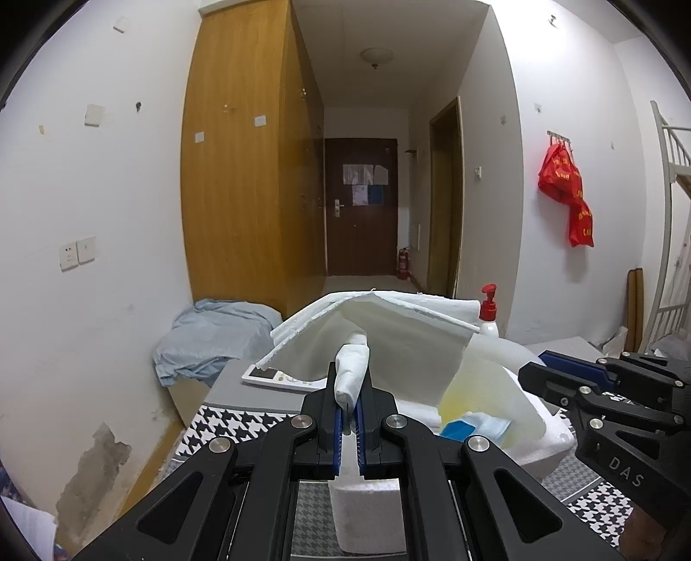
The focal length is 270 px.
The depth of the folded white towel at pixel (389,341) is 12.1 centimetres.
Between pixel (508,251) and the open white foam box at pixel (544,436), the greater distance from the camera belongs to pixel (508,251).
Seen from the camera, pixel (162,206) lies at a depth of 103.2 centimetres.
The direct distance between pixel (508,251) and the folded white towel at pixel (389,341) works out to 152.5 centimetres.
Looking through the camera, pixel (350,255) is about 382.8 centimetres away.
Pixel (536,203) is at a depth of 108.8 centimetres.
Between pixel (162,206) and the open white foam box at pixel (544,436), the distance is 150.6 centimetres.
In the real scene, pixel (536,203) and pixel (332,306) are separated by 150.1 centimetres, point to point.
